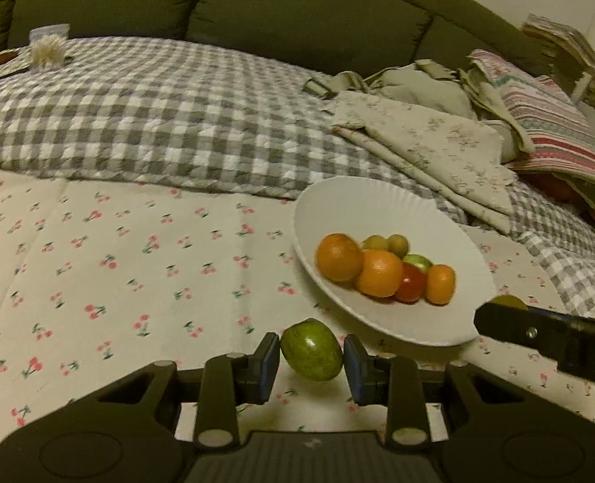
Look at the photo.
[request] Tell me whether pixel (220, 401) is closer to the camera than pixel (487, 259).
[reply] Yep.
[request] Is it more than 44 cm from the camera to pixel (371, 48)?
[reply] Yep.
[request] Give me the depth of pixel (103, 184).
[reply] 30.0 cm.
